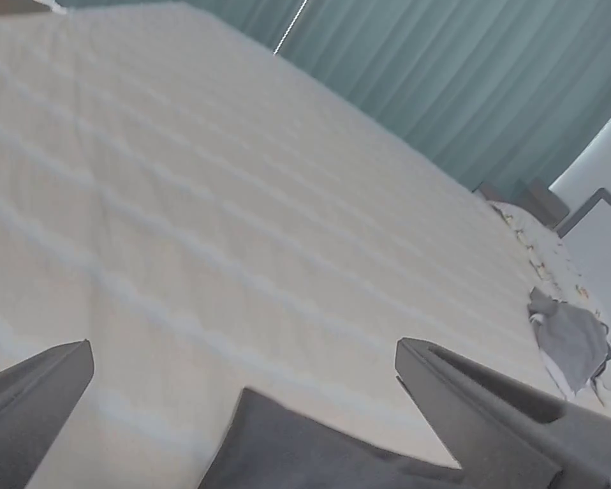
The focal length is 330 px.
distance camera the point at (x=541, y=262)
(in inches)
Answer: 46.7 in.
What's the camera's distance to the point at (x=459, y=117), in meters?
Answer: 1.561 m.
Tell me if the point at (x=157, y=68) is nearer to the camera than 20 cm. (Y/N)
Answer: N.
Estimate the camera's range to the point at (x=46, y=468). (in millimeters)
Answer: 124 mm.
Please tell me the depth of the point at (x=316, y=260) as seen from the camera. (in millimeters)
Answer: 391 mm.
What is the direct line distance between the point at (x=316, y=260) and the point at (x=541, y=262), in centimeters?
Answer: 120.6 cm.
